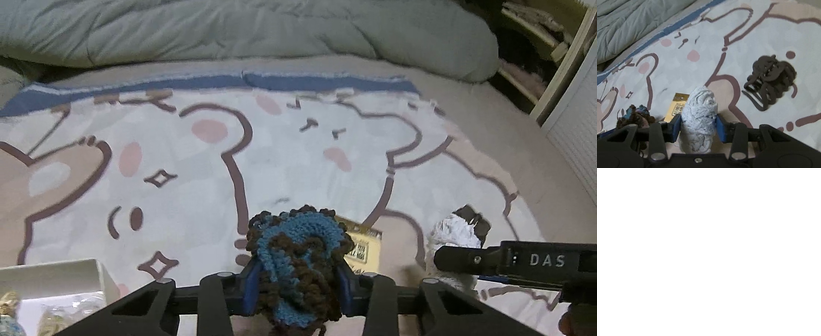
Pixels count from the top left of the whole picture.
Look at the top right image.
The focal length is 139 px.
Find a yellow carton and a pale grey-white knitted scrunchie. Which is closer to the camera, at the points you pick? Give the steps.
Yellow carton: pixel (678, 107), depth ≈ 24.2 cm
Pale grey-white knitted scrunchie: pixel (700, 115), depth ≈ 12.5 cm
Depths: 12.5 < 24.2
Answer: pale grey-white knitted scrunchie
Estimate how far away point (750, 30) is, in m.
0.28
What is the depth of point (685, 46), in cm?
36.1
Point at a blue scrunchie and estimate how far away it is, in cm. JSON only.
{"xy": [635, 115], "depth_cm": 20.2}
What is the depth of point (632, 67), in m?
0.42
